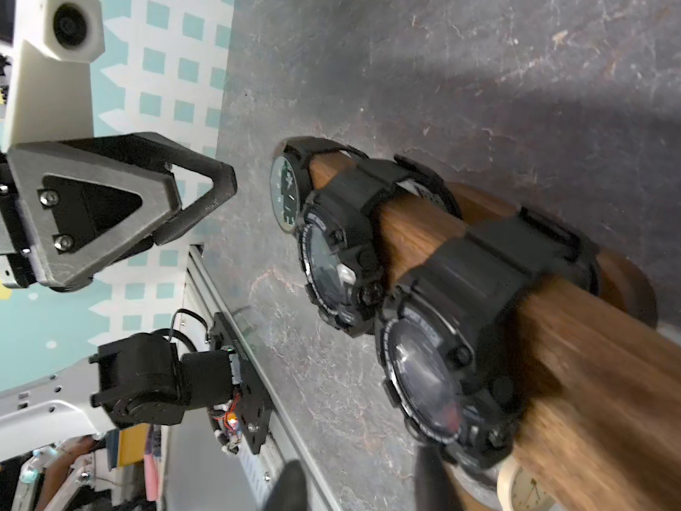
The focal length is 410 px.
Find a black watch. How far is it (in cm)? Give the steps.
Position in the image: (448, 306)
Endpoints: (415, 435), (536, 212)
Size in the image = √((536 − 415)² + (435 − 212)²) = 254 px
Actual size ≈ 7.7 cm
Distance from the camera = focal length × actual size ÷ size in the image = 410 × 7.7 ÷ 254 = 12.4 cm
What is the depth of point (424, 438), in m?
0.132
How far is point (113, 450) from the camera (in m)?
0.983
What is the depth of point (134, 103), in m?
0.636
